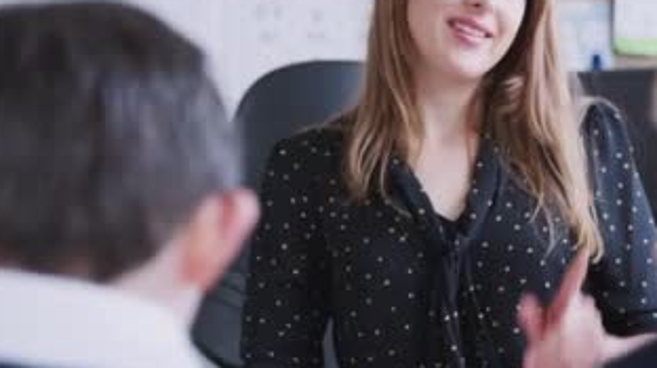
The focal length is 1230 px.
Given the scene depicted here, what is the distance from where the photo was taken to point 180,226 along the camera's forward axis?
0.65 meters

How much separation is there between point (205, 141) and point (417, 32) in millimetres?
857

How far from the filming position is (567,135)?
144 centimetres

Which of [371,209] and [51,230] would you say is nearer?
[51,230]

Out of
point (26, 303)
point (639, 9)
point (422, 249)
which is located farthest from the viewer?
point (639, 9)

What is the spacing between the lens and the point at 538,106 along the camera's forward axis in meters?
1.45

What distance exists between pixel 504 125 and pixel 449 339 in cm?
28

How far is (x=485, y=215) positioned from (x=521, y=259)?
65 millimetres

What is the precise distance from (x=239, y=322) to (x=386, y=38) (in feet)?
1.73

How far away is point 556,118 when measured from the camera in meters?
1.44

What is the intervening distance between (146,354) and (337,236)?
84 cm

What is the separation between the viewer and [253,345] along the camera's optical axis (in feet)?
4.71

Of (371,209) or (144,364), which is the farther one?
(371,209)

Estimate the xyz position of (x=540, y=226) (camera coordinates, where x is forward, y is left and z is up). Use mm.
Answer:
(1401, -243, -48)

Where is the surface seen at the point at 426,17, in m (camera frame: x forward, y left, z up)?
(1.47, -0.12, 0.20)

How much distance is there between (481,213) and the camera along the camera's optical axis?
4.52 ft

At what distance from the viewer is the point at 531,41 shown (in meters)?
1.48

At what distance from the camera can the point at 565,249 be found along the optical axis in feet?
4.62

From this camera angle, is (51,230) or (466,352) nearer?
(51,230)

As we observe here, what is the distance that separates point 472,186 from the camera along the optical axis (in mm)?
1407

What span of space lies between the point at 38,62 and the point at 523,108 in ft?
3.00

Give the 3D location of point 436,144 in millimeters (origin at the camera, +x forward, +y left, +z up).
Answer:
(1470, -130, 48)

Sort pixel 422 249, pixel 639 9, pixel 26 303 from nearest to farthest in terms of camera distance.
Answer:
pixel 26 303, pixel 422 249, pixel 639 9
